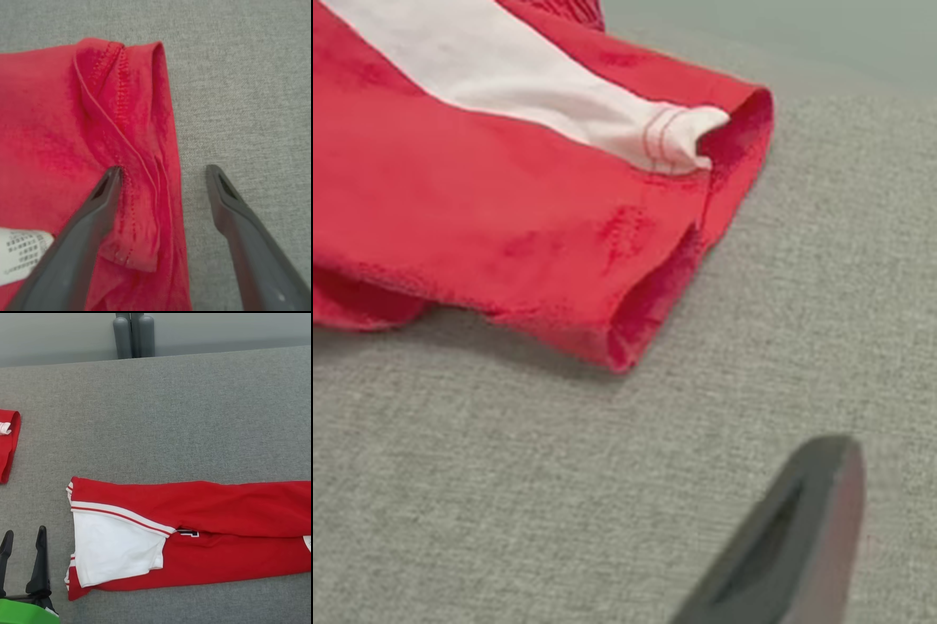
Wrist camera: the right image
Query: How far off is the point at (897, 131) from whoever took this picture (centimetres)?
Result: About 38.1 cm from the camera.
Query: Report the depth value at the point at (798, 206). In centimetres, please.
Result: The depth is 32.8 cm.
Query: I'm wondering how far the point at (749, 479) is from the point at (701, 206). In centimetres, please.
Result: Best guess: 10.4 cm.
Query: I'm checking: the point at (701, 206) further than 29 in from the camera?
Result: no
